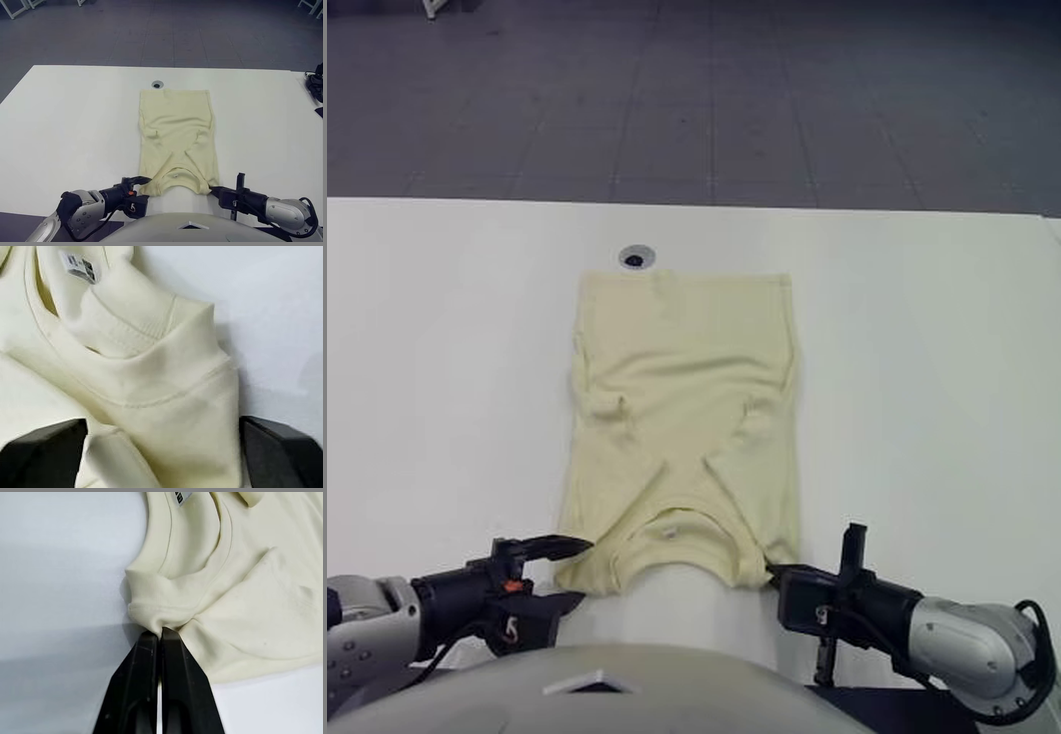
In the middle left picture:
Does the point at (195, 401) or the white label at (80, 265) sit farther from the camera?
the white label at (80, 265)

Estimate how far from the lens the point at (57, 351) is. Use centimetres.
14.0 centimetres

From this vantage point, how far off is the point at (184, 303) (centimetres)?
10.3 centimetres

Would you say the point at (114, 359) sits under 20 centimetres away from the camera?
yes

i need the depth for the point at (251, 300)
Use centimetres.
11.0 centimetres

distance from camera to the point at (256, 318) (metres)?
0.107 metres

